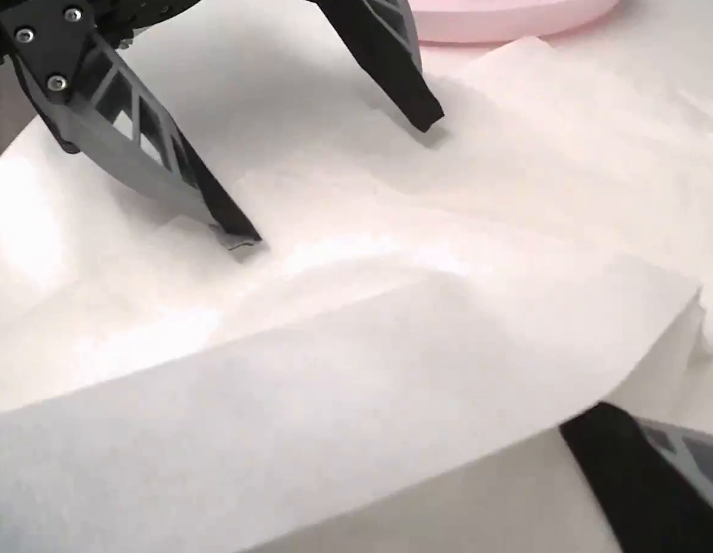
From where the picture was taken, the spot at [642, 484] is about 83 millimetres away.
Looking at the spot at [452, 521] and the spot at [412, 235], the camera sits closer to the spot at [452, 521].
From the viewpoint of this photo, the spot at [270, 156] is 237 millimetres away.
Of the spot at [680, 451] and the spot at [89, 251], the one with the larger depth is the spot at [89, 251].
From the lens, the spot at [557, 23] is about 291 millimetres away.
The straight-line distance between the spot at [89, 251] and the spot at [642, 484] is 184 millimetres.
